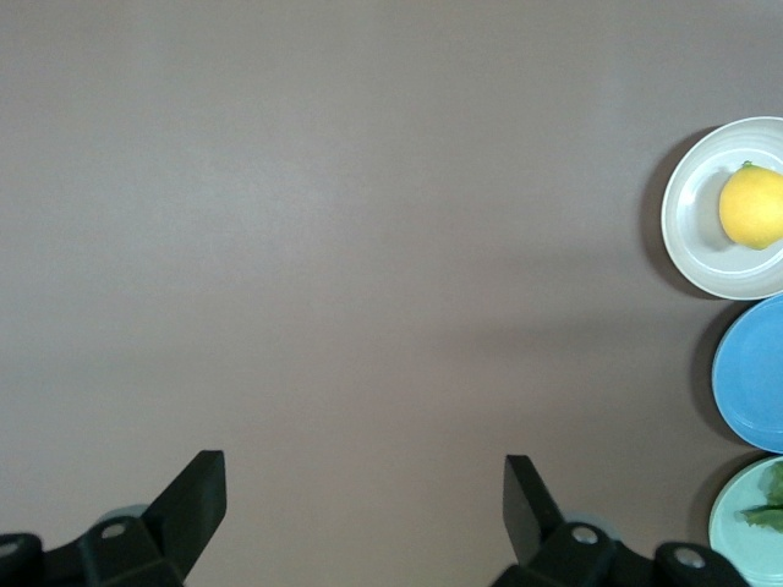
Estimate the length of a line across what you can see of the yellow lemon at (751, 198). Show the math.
Actual span ≈ 8.9 cm
Edge pixels: (751, 163), (751, 247)
Apparent span = 247 - 163 = 84 px
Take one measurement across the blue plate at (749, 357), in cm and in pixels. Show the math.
Actual span ≈ 15.6 cm
Edge pixels: (747, 312), (747, 440)
Apparent span = 440 - 312 = 128 px
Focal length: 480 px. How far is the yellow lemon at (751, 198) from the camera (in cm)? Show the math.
Distance from the camera = focal length × actual span / apparent span = 480 × 8.9 / 84 = 50.9 cm
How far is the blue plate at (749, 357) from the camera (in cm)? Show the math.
Distance from the camera = focal length × actual span / apparent span = 480 × 15.6 / 128 = 58.5 cm
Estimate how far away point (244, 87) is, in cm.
53.1
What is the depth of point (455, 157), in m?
0.536
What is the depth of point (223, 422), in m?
0.589
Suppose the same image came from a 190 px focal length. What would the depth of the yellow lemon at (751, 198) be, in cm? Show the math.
Distance from the camera = focal length × actual span / apparent span = 190 × 8.9 / 84 = 20.1 cm
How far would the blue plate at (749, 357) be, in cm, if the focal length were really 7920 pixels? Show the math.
Distance from the camera = focal length × actual span / apparent span = 7920 × 15.6 / 128 = 965.2 cm
